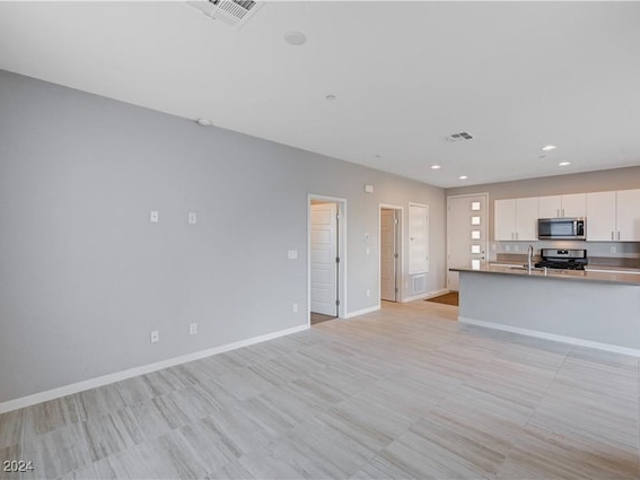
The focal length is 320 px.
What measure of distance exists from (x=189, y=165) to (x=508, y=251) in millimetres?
6943

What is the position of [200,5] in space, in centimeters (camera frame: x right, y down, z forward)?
(-71, -139, 192)

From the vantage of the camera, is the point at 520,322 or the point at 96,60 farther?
the point at 520,322

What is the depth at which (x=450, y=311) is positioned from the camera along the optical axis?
6134 mm

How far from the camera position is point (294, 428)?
2.44m

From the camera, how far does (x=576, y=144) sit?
4419 mm

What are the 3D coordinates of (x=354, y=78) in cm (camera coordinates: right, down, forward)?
(30, -138, 272)

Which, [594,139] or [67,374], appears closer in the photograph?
[67,374]

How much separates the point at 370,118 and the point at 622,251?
5825mm

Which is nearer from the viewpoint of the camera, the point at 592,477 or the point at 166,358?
the point at 592,477

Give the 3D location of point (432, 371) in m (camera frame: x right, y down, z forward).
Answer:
(1.23, 1.42, 3.42)

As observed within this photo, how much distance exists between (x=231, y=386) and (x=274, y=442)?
39.1 inches

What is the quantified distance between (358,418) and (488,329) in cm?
332

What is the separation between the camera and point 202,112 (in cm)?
357

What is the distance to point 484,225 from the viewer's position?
763 centimetres

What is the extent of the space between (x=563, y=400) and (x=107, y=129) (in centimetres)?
497

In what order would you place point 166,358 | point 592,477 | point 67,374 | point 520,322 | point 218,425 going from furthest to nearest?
point 520,322, point 166,358, point 67,374, point 218,425, point 592,477

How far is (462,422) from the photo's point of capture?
97.0 inches

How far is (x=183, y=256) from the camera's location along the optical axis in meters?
3.72

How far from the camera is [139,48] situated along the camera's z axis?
7.75 feet

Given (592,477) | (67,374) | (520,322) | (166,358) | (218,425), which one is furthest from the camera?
(520,322)

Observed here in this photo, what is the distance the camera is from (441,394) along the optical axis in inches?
114

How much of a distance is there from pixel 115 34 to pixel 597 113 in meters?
4.53
